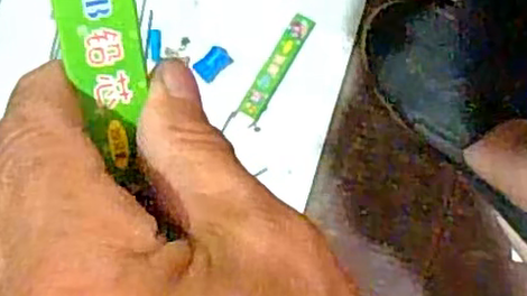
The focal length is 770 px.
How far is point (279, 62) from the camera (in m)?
0.656
